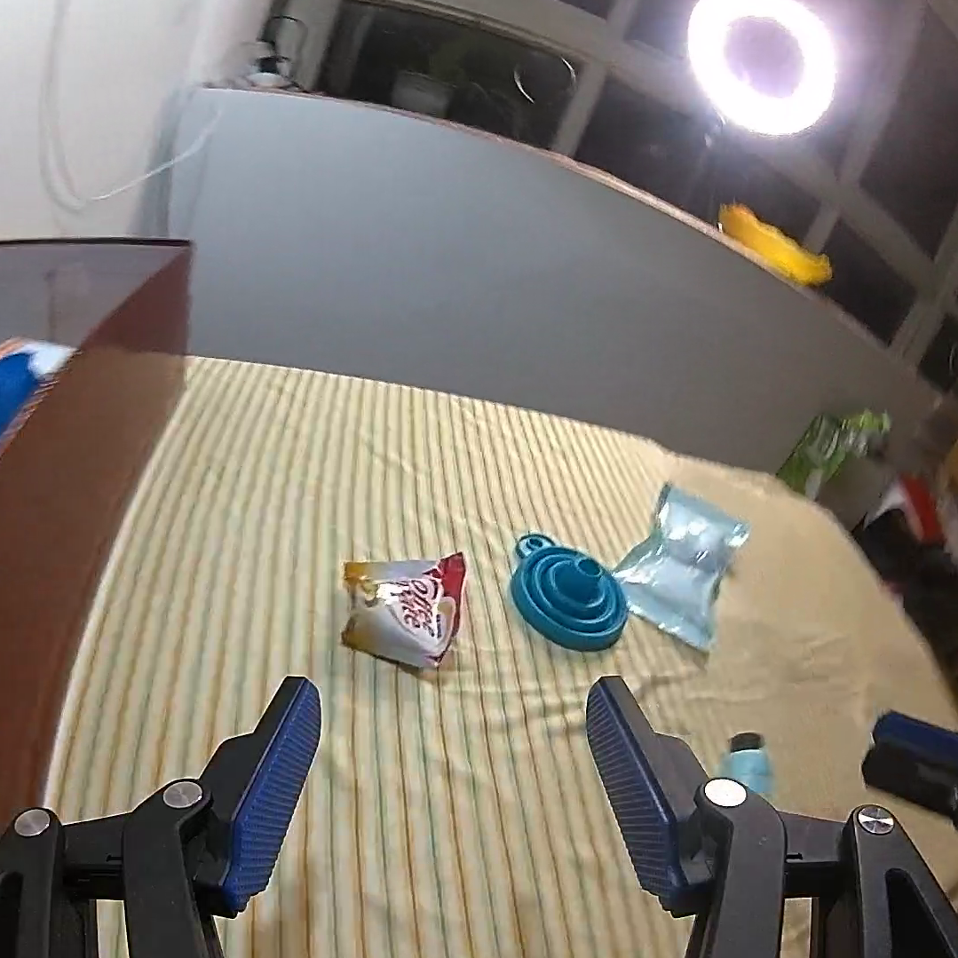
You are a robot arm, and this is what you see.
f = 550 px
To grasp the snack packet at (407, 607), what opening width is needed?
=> 4.8 centimetres
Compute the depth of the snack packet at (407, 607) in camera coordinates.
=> 22.2 centimetres
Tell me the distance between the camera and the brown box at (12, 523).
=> 11.9 centimetres
